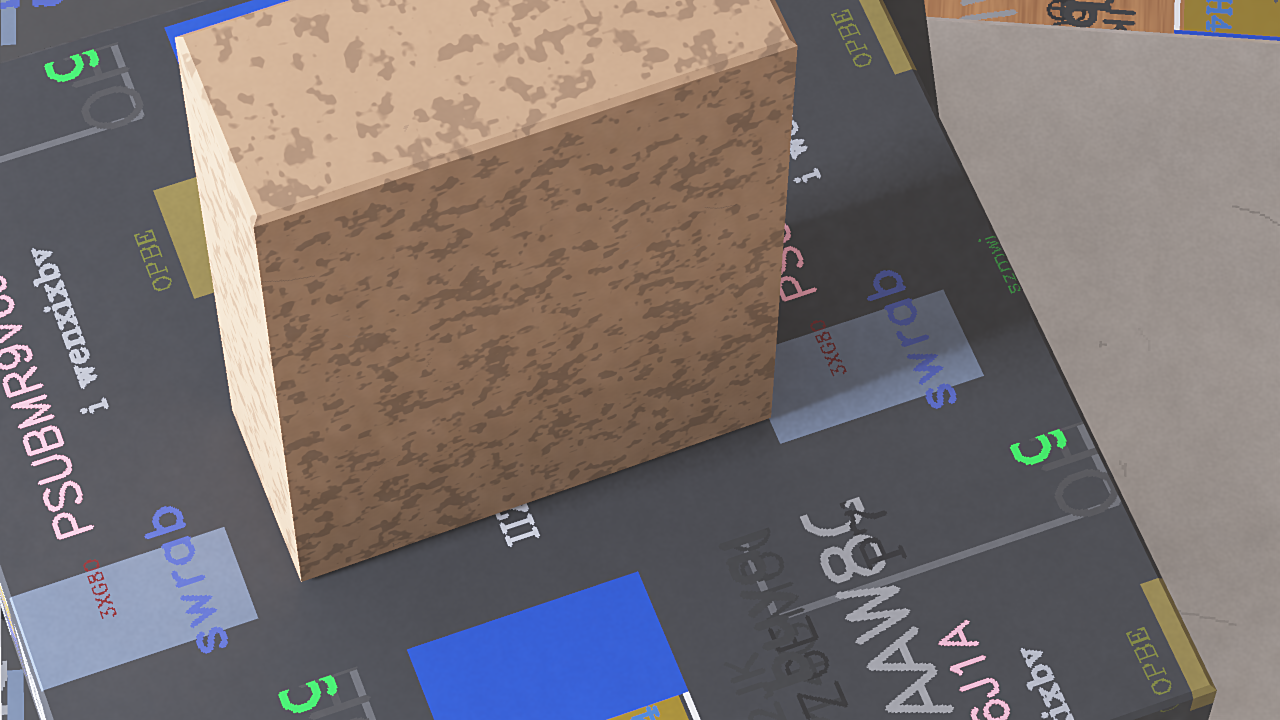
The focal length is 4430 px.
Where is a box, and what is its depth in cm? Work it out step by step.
Pixel: (486, 246)
Edge pixels: (216, 303), (784, 215)
Size in the image = √((784 - 216)² + (303 - 215)²) = 575 px
Actual size ≈ 7.5 cm
Distance from the camera = focal length × actual size / size in the image = 4430 × 7.5 / 575 = 57.8 cm
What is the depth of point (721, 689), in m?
0.59
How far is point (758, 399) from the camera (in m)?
0.60
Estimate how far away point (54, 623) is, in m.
0.59
